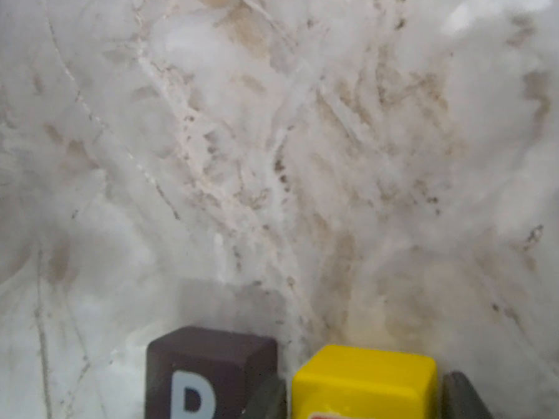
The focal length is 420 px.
Input: Camera-to-marble-patterned desk @ <424, 111> range? (Unit: metres)
Output: 0.097 m
Input: Quick one: depth of the point at <322, 66>? (Unit: metres)
Output: 0.111 m
Input: What's the depth of the point at <487, 166> in this frame? (Unit: metres)
Output: 0.090 m
